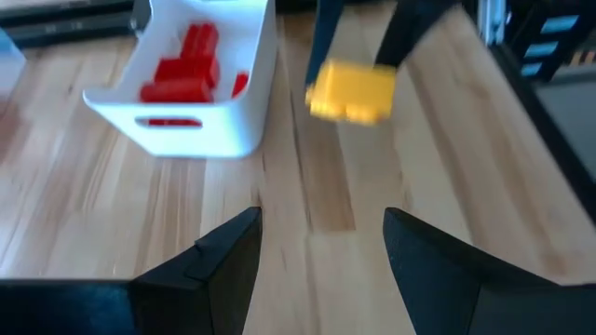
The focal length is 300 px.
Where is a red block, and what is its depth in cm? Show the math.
Pixel: (181, 89)
Endpoints: (142, 90), (209, 90)
Size in the image = 209 - 142 = 67 px
Actual size ≈ 6.5 cm
Distance from the camera = focal length * actual size / size in the image = 300 * 6.5 / 67 = 29.1 cm
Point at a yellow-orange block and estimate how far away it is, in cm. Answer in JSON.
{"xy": [350, 92], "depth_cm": 15.5}
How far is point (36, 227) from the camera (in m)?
0.282
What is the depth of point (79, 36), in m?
0.421
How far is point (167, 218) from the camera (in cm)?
27.4
